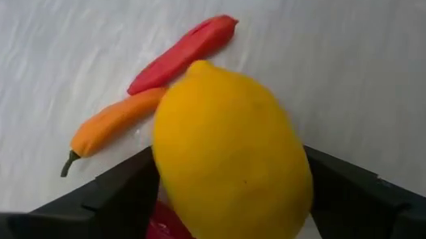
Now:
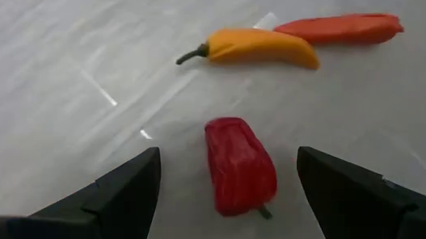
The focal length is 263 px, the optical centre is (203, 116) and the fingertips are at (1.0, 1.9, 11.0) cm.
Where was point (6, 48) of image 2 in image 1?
out of view
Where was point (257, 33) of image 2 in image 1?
[101, 120]
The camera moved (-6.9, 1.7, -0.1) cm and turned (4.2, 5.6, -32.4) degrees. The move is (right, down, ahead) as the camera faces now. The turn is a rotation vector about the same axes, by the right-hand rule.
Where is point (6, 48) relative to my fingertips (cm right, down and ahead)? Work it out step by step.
Match in image 1: out of view, so can't triangulate
Depth ~ 10.7 cm
Right of the camera ~ -8.2 cm
Down from the camera ~ -2.8 cm
Offset = (right, down, depth) - fingertips = (-8.2, -2.8, 10.7) - (1.0, 1.9, 11.0) = (-9.2, -4.7, -0.3) cm
Would closing now pinch that exact spot? no
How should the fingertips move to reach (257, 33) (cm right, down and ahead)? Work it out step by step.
Match in image 1: (101, 120)
Lens distortion: small
Without the rotation = (101, 120) rotated by (-4.2, -5.6, 32.4) degrees = (81, 74)
Parallax in x = 81 - 257 = -176 px
Pixels from centre = 81 - 203 = -122 px
Depth = (focal length * move right - pixels from centre * move ahead) / parallax = (263 * (-6.9) - (-122) * (-0.1)) / (-176) = (-1814.7 - 12.2) / (-176) = -1826.9 / (-176) = 10.4 cm
Right of the camera = (x - centre x) * depth / focal length = (257 - 203) * 10.4 / 263 = 2.1 cm
Down from the camera = (y - centre y) * depth / focal length = (33 - 116) * 10.4 / 263 = -3.3 cm
Offset = (right, down, depth) - fingertips = (2.1, -3.3, 10.4) - (1.0, 1.9, 11.0) = (1.1, -5.2, -0.6) cm
Would closing now pinch that exact spot? no
